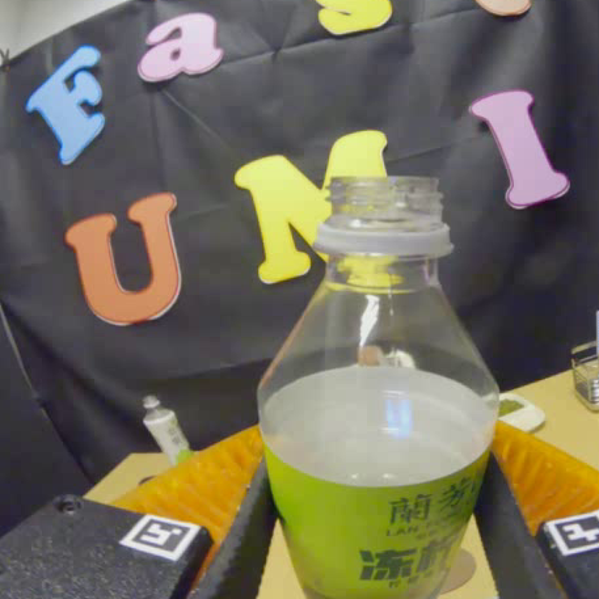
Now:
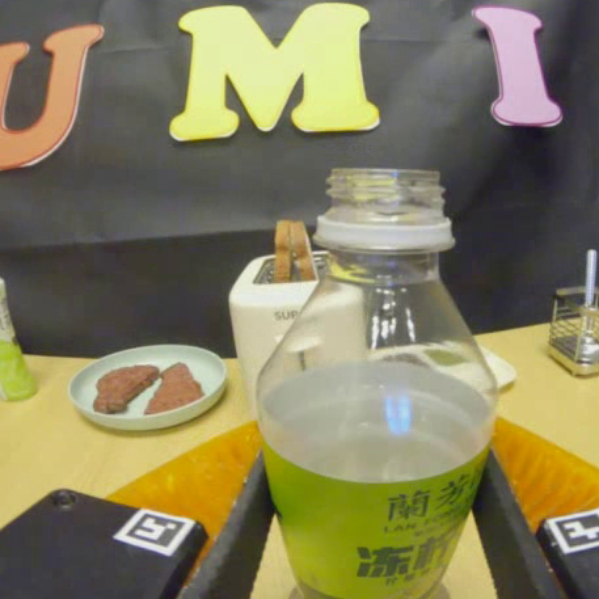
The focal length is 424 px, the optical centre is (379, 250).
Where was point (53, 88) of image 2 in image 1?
[152, 253]
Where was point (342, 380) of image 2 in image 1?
moved
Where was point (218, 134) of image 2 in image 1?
[297, 273]
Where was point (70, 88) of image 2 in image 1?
[166, 252]
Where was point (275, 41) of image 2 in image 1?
[318, 182]
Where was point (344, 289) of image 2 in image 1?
moved
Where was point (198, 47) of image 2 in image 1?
[259, 202]
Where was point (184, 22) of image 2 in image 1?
[239, 180]
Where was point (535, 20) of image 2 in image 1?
[525, 96]
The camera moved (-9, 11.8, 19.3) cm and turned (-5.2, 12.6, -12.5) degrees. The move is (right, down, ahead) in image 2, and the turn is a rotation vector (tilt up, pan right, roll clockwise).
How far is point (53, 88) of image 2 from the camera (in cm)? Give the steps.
Match in image 1: (152, 253)
Lens distortion: too large to triangulate
Estimated depth ≈ 49.4 cm
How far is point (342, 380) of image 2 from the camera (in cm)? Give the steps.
Match in image 1: it moved, so can't triangulate
Estimated depth ≈ 8.8 cm
